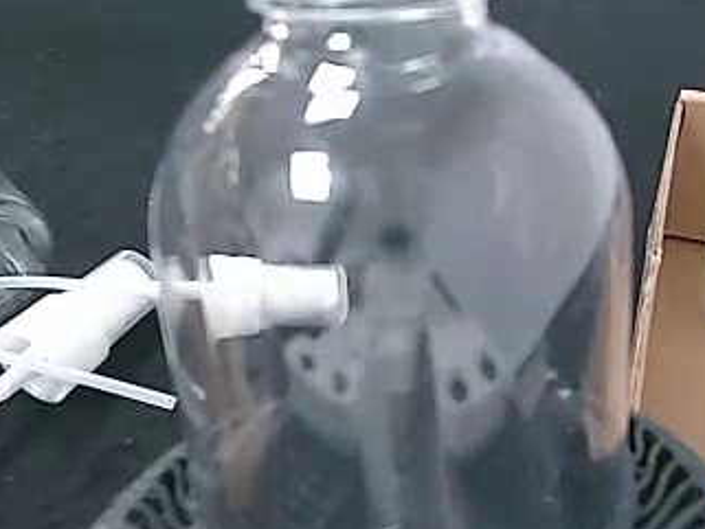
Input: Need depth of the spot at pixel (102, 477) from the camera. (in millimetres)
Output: 239
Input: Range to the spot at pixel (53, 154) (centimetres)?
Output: 35
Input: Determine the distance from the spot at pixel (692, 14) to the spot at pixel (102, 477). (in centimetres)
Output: 34
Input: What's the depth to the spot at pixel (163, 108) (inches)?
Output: 15
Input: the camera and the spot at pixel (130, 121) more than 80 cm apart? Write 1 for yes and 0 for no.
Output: 0
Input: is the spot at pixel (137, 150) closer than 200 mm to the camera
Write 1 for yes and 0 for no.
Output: 0
